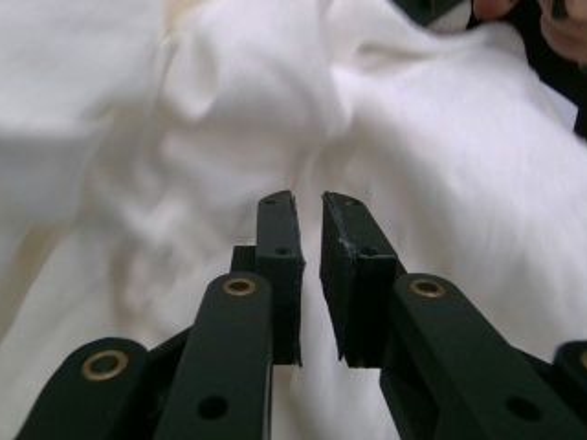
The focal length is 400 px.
**Estimate how far from the lens point <382, 299> is. A rough figure will do. Write numbers in words.**
Eight centimetres

**So how far away from us is point <479, 420> in this picture? A rough figure will do. Write numbers in words.**
Five centimetres

**Point <213, 341> is how far from point <382, 299>? A rough figure will do. Write numbers in words.**
Four centimetres

